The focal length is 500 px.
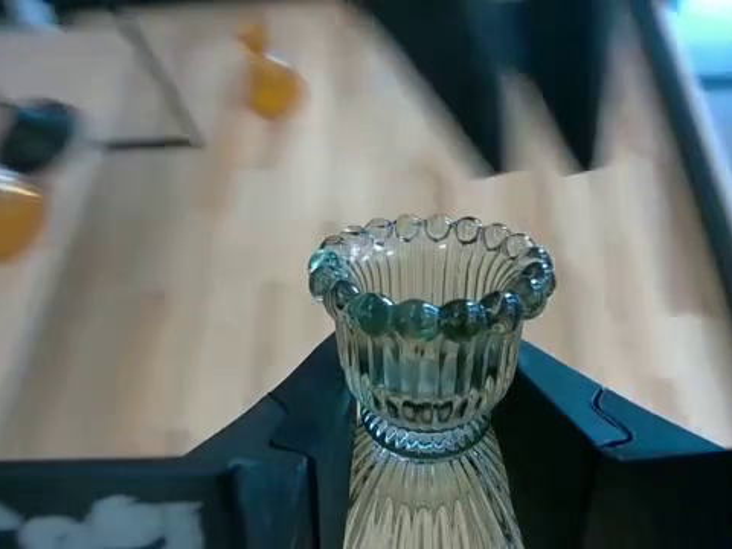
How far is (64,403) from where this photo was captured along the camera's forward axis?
0.438 m

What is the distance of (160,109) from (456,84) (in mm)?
546

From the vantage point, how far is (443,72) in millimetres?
132

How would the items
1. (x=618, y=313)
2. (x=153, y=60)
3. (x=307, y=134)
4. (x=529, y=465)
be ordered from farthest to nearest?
(x=153, y=60) > (x=307, y=134) > (x=618, y=313) > (x=529, y=465)

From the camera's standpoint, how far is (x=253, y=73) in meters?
0.533

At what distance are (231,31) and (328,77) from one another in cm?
16.2

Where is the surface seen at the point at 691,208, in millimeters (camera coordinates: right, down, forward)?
(310, -63, 455)

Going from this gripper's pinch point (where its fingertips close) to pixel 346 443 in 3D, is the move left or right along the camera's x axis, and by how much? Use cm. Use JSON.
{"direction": "left", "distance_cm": 1.7}

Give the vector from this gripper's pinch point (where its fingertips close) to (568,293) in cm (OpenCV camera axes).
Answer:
(16.6, -0.1, 32.3)

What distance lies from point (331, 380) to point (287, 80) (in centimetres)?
52.2

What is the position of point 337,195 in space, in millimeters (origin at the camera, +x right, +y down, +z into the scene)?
(-28, -80, 503)

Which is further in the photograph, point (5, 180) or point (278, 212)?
point (278, 212)

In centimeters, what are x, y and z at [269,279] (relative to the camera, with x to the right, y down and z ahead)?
(-9.1, 0.5, 47.0)

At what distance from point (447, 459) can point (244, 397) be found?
363 mm

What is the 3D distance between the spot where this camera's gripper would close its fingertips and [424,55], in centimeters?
8.2

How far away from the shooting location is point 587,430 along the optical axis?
6.3 cm

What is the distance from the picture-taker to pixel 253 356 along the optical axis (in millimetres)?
439

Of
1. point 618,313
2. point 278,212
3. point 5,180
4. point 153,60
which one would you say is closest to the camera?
point 5,180

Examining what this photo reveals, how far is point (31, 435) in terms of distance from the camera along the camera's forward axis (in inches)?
16.87

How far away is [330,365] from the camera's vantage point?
0.279 ft

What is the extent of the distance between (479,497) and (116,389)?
1.401ft

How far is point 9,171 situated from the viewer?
12.78 inches

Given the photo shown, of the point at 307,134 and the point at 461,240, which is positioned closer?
the point at 461,240

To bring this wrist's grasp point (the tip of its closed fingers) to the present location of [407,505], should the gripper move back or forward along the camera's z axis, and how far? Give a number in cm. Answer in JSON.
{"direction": "back", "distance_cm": 1.8}

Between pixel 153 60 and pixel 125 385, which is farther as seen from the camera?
pixel 153 60

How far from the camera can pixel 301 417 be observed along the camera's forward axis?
0.221ft

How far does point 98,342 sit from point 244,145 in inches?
9.80
